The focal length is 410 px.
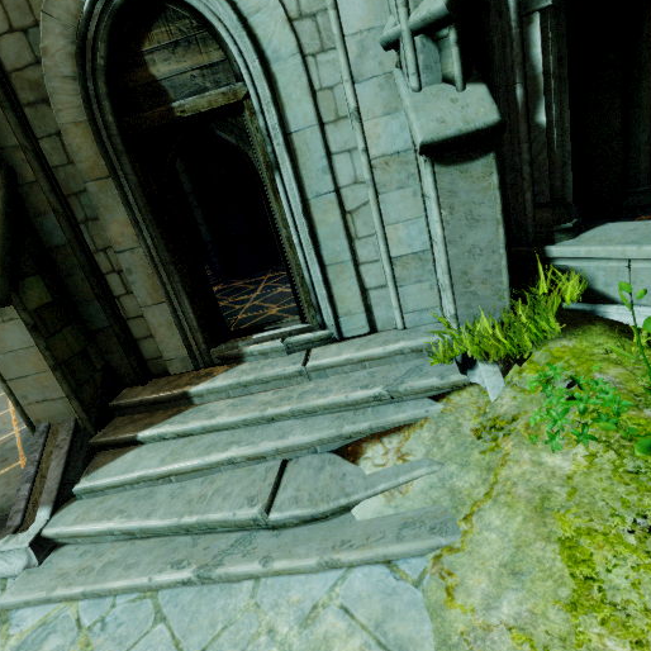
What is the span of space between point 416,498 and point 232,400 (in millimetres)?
2298

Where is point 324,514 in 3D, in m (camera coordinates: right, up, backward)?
(0.00, -1.52, -3.31)

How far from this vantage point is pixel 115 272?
4.70m

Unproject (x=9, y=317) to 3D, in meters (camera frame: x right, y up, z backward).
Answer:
(-3.12, 0.09, -4.13)

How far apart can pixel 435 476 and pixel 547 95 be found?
3.45 m

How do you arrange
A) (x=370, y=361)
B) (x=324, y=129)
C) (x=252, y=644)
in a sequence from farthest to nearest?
(x=370, y=361) → (x=324, y=129) → (x=252, y=644)

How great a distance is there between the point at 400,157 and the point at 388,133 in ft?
0.84

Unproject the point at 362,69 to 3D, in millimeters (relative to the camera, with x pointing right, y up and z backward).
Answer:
(348, 2363, -3653)

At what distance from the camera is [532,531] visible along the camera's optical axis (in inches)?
101

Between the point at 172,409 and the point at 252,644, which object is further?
the point at 172,409

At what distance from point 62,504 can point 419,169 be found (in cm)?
484

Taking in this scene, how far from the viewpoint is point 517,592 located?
7.71 feet

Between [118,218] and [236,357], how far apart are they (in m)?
2.01

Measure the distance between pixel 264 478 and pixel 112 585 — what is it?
4.53 ft

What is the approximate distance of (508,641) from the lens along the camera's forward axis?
218 centimetres

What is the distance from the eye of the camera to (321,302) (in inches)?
184

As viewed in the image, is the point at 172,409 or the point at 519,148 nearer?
the point at 519,148

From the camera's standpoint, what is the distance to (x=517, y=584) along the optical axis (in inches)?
93.9

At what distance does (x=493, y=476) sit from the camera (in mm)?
3005

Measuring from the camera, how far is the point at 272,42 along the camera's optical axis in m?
3.65

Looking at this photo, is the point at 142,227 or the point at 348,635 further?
the point at 142,227

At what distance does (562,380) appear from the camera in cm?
327

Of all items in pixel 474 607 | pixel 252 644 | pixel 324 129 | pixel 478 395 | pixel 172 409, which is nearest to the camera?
pixel 474 607
